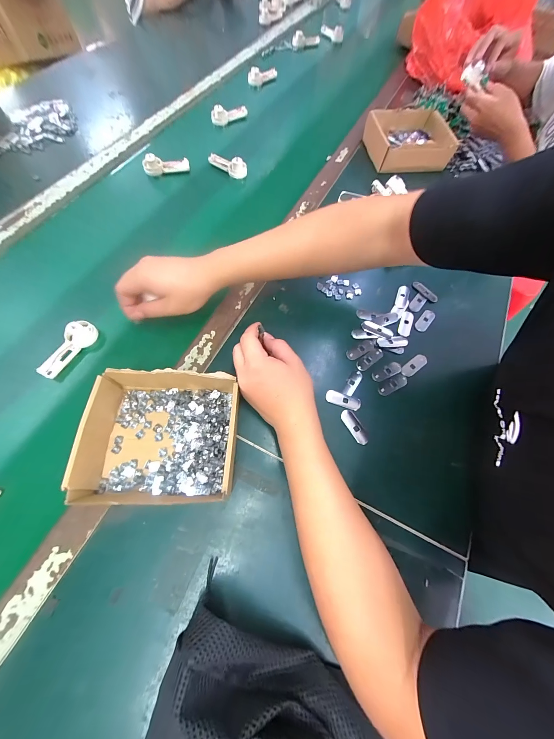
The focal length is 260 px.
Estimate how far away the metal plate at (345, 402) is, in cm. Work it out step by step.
Edge pixels: (325, 394), (360, 407)
True span ≈ 5.3 cm
Span in the image = sqrt((360 - 325)^2 + (407 - 394)^2) = 37 px
Distance from the camera = focal length * true span / span in the image = 260 * 5.3 / 37 = 37.2 cm
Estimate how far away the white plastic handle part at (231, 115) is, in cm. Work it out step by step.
Edge pixels: (210, 114), (247, 115)
True span ≈ 9.0 cm
Span in the image = sqrt((247 - 210)^2 + (115 - 114)^2) = 37 px
Distance from the camera = focal length * true span / span in the image = 260 * 9.0 / 37 = 63.2 cm
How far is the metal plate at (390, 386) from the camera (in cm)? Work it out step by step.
Edge pixels: (378, 392), (407, 377)
True span ≈ 4.8 cm
Span in the image = sqrt((407 - 378)^2 + (392 - 377)^2) = 33 px
Distance from the camera = focal length * true span / span in the image = 260 * 4.8 / 33 = 37.8 cm
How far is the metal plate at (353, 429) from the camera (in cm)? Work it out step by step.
Edge pixels: (343, 410), (365, 445)
True span ≈ 5.8 cm
Span in the image = sqrt((365 - 343)^2 + (445 - 410)^2) = 41 px
Distance from the camera = focal length * true span / span in the image = 260 * 5.8 / 41 = 36.8 cm
